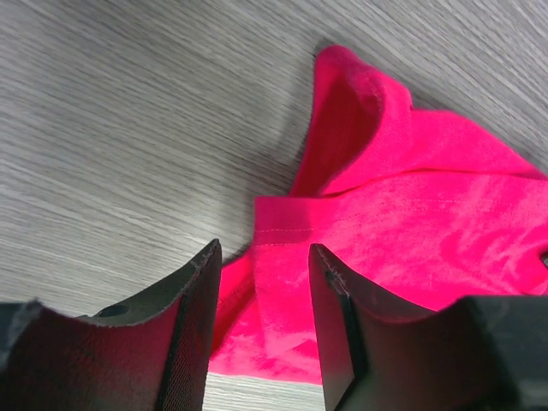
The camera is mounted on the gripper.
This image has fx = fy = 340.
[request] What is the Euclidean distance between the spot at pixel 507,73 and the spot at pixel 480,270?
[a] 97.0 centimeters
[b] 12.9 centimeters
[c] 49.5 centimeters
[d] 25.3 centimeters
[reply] [b]
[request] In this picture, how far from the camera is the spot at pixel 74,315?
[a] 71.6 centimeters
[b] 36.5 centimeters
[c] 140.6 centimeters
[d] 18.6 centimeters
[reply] [d]
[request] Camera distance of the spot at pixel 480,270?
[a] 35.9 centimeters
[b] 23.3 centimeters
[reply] [b]
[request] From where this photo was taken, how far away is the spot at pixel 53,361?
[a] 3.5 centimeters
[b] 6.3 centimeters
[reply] [a]
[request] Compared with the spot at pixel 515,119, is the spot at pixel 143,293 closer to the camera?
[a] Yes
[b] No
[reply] [a]
